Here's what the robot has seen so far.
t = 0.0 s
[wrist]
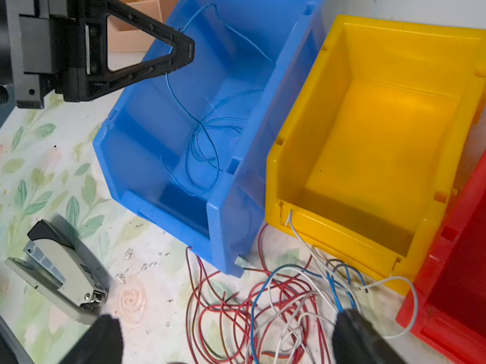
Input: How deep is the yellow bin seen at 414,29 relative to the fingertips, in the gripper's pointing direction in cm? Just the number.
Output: 20.6
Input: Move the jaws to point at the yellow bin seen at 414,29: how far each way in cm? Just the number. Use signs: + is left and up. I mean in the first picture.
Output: (-15.2, +4.3)
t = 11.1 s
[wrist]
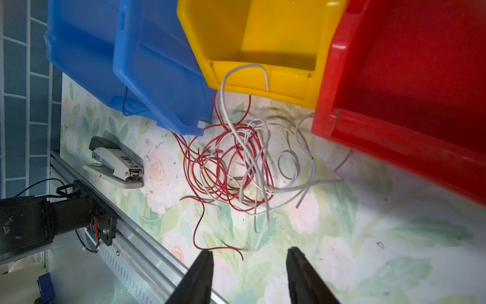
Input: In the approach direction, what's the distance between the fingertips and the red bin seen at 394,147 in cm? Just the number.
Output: 3.6
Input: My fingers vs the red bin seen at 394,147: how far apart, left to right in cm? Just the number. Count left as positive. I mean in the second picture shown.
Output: -9.2
